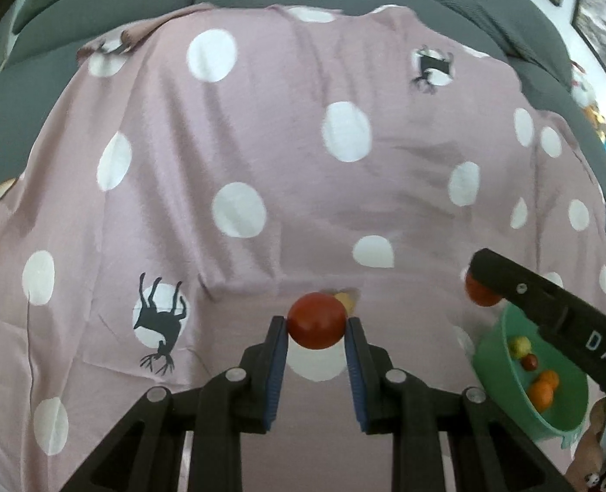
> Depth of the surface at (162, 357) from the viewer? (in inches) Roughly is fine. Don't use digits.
eight inches
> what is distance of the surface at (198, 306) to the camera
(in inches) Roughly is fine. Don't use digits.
ten inches
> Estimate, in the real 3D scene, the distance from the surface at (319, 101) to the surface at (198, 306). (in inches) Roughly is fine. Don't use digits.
ten inches
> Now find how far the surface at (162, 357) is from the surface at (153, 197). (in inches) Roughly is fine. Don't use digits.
seven inches
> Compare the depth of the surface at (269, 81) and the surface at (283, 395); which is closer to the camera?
the surface at (283, 395)
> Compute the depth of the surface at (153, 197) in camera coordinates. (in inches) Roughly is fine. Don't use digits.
ten inches
